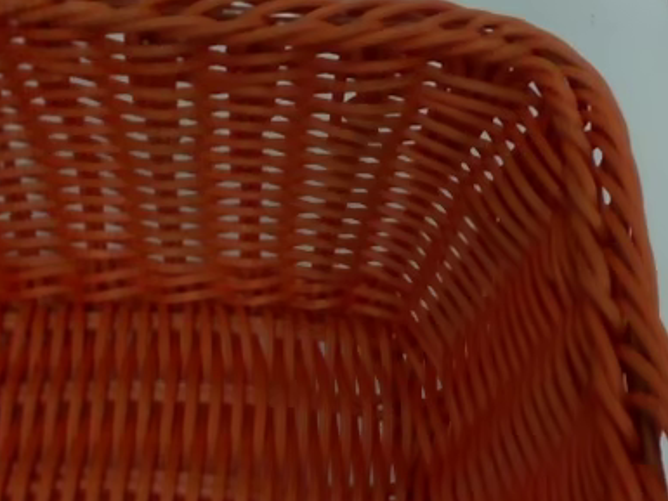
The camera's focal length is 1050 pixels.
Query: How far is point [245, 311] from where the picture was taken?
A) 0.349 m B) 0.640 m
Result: A
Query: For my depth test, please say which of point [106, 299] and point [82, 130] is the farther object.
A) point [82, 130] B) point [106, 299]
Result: B
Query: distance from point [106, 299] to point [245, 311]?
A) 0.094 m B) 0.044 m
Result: B
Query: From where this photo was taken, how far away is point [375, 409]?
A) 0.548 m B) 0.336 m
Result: B
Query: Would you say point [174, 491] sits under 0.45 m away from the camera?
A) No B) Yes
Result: B
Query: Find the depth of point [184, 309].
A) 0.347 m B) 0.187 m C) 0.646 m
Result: A
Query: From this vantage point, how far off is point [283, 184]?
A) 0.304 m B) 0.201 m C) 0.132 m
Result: A
